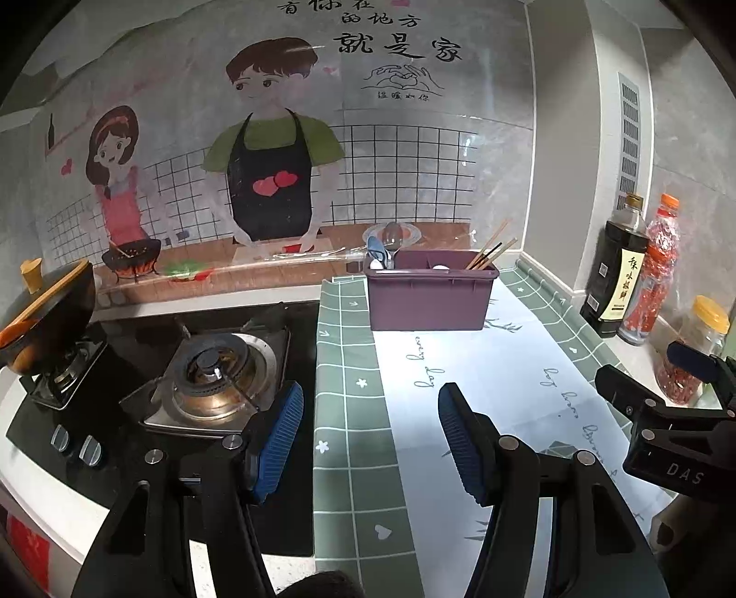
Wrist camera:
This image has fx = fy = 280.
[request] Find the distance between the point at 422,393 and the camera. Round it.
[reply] About 33 centimetres
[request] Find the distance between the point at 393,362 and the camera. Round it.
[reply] About 38 centimetres
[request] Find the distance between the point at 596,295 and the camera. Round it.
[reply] About 38 centimetres
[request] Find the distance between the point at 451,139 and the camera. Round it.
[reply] About 45 centimetres
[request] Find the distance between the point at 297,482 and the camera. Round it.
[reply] About 23 centimetres
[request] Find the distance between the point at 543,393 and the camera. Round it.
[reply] About 31 centimetres
